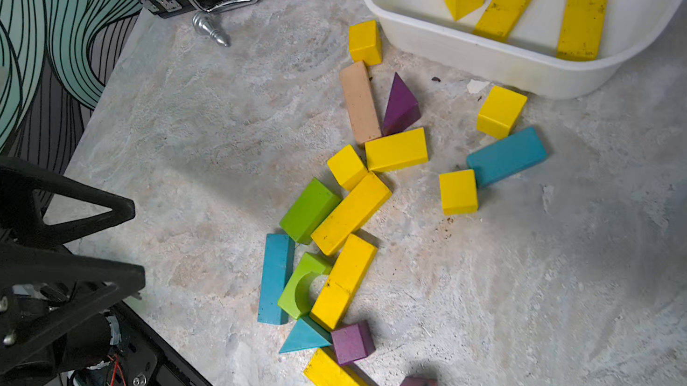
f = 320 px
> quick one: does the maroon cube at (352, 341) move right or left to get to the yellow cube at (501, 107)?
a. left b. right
b
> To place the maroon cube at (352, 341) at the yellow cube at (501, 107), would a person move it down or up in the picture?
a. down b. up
b
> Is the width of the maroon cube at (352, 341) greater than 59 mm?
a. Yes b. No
b
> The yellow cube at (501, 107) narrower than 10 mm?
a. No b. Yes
a
